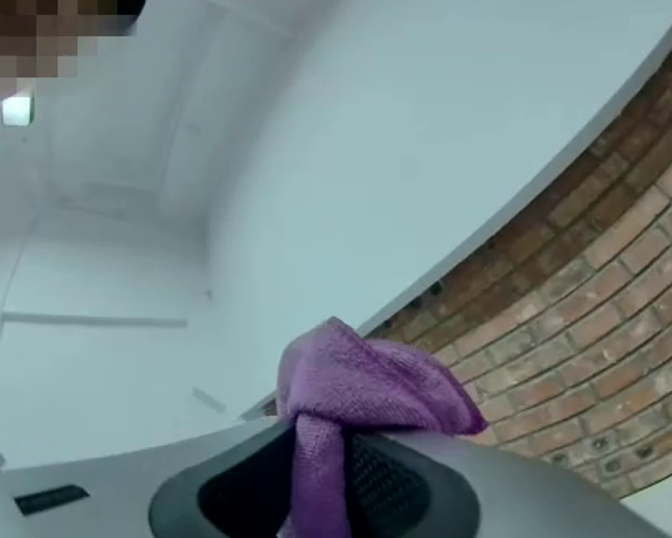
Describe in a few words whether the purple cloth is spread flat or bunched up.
Bunched up
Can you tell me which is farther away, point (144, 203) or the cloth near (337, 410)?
Point (144, 203).
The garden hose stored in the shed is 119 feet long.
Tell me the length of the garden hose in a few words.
119 feet
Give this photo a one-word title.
Textile
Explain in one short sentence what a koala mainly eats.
A koala mainly eats eucalyptus leaves.
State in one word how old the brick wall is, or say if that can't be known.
Unknown
